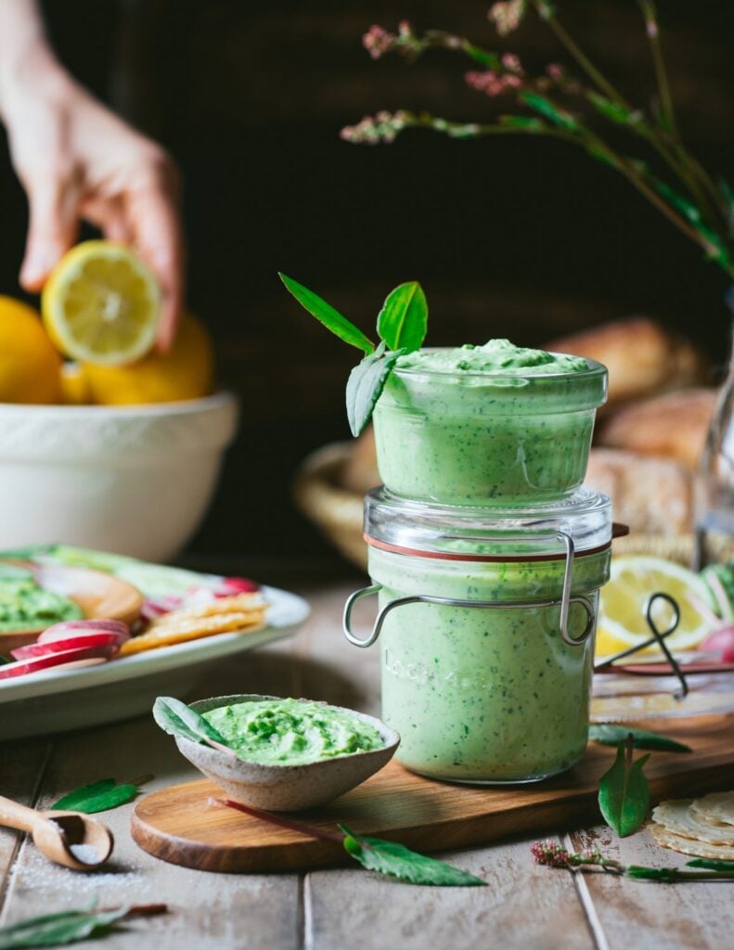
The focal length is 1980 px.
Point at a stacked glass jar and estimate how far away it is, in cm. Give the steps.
Position in the image: (485, 560)
Opposite edges: (485, 781), (489, 344)
Span in pixels = √((489 - 485)² + (781 - 344)²) = 437 px
Real span ≈ 16.0 cm
Distance = focal length · real span / span in pixels = 1980 · 16.0 / 437 = 72.5 cm
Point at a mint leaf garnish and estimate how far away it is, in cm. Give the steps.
Position in the image: (371, 852)
Opposite edges: (211, 798), (485, 883)
Span in pixels = √((485 - 211)² + (883 - 798)²) = 287 px
Real span ≈ 9.8 cm
Distance = focal length · real span / span in pixels = 1980 · 9.8 / 287 = 67.6 cm
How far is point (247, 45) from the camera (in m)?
1.251
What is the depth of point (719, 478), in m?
0.947
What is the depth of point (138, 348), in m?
1.021
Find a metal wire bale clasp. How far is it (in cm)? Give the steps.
Position in the image: (478, 603)
Opposite edges: (343, 615), (586, 597)
Span in pixels = √((586 - 343)² + (615 - 597)²) = 244 px
Real span ≈ 9.0 cm
Distance = focal length · real span / span in pixels = 1980 · 9.0 / 244 = 73.0 cm
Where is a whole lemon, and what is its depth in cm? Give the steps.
Position in the image: (158, 372)
Opposite edges: (89, 394), (213, 353)
Span in pixels = √((213 - 89)² + (394 - 353)²) = 131 px
Real span ≈ 6.8 cm
Distance = focal length · real span / span in pixels = 1980 · 6.8 / 131 = 102.8 cm
